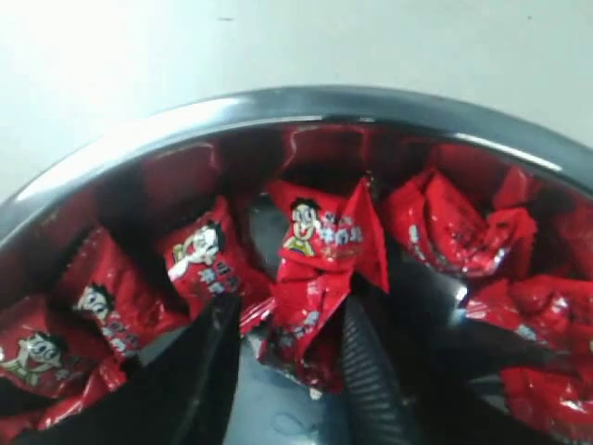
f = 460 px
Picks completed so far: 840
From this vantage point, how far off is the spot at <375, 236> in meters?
About 0.112 m.
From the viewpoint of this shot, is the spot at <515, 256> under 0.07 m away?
No.
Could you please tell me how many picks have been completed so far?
840 picks
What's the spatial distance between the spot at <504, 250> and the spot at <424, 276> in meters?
About 0.025 m.
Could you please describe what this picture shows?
A dark two-fingered gripper reaches into a shiny metal bowl holding several small items in red wrappers printed with a cartoon face, on a pale surface.
